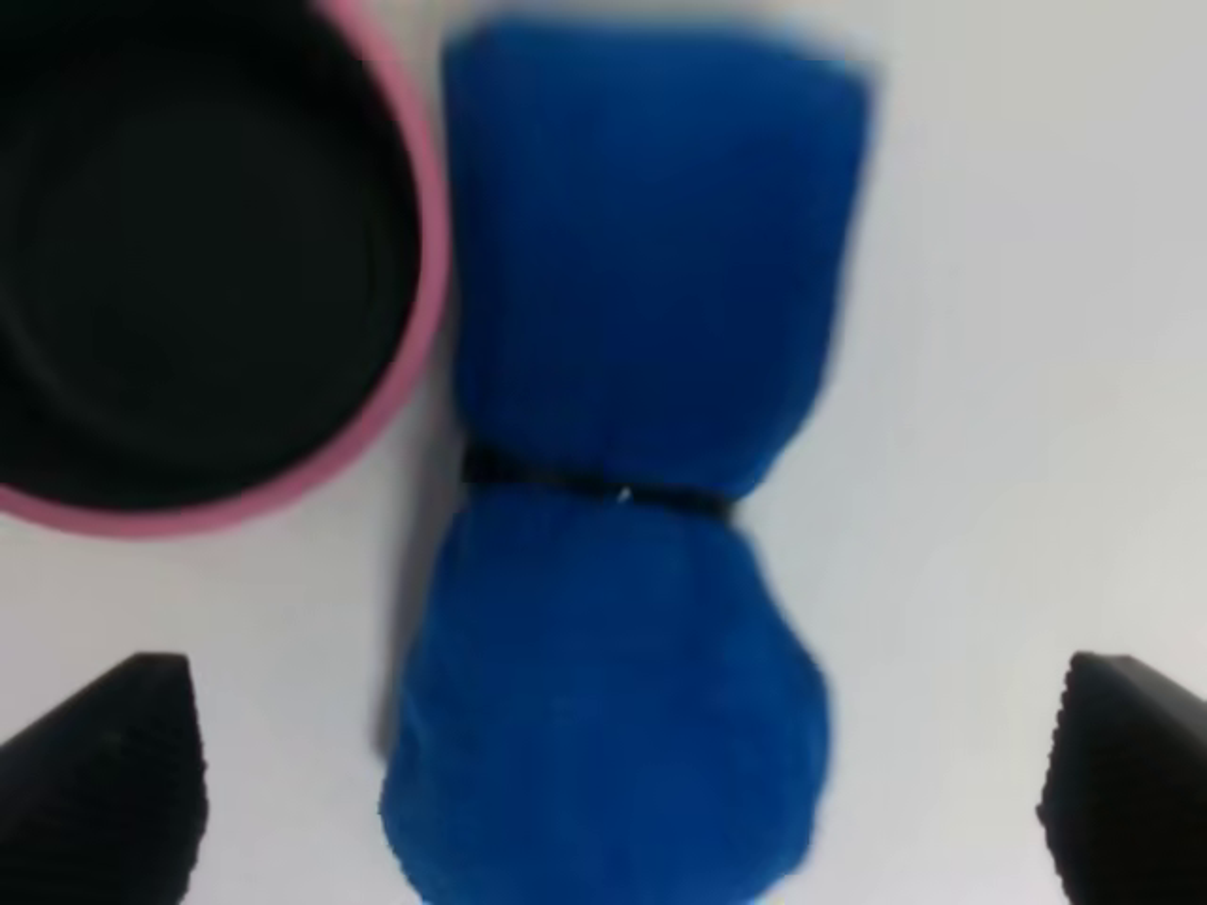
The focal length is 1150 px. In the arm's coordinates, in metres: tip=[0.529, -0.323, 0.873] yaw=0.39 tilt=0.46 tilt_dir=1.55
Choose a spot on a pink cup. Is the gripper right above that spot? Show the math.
Pink cup: at (187, 266)
Spot straight below the gripper: (528, 650)
Gap right in the image ≈ -0.055 m
Gap up in the image ≈ 0.065 m
Image right, in the arm's axes = (cos(yaw), sin(yaw)) = (cos(0.39), sin(0.39)) = (0.925, 0.380)
Image up, in the arm's axes = (-sin(yaw), cos(yaw)) = (-0.380, 0.925)
Move = gap right · image right + gap up · image up = -0.055 · (0.925, 0.380) + 0.065 · (-0.380, 0.925) = (-0.076, 0.039) m
Target = tip + move = (0.529, -0.323) + (-0.076, 0.039) = (0.453, -0.284) m
Length of the move = √((-0.076)² + 0.039²) = 0.085 m
Lined up (within 0.02 m)? 0.085 ≥ 0.02, so no
